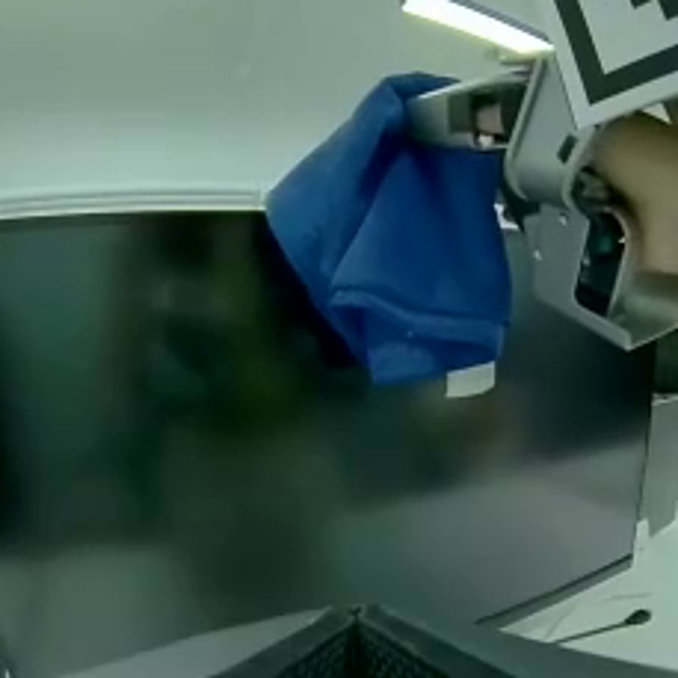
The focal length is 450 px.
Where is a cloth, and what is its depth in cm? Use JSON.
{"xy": [398, 250], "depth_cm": 24.0}
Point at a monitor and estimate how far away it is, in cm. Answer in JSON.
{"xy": [149, 445], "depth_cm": 25.0}
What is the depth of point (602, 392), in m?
0.389
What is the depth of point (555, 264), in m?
0.196
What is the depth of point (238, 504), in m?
0.275
